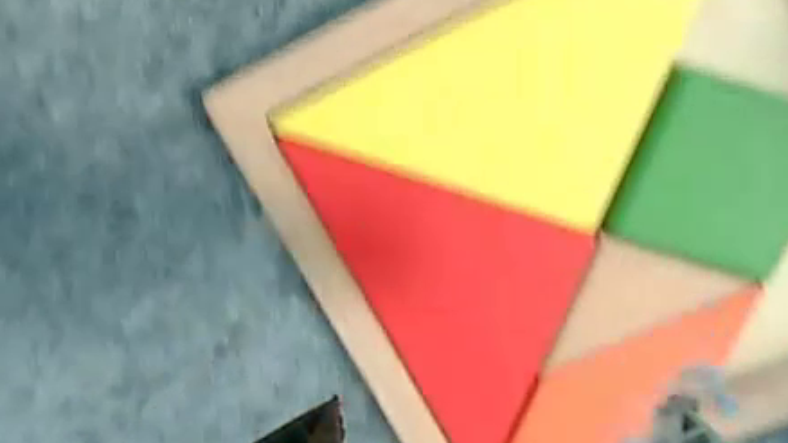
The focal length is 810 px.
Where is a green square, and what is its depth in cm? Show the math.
Position in the image: (731, 162)
Endpoints: (690, 258), (765, 94)
Size in pixels = √((765 - 690)² + (258 - 94)²) = 180 px
Actual size ≈ 3.3 cm
Distance = focal length × actual size / size in pixels = 810 × 3.3 / 180 = 14.8 cm
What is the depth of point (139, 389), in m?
0.196
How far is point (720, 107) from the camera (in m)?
0.152
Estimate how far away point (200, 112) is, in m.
0.168
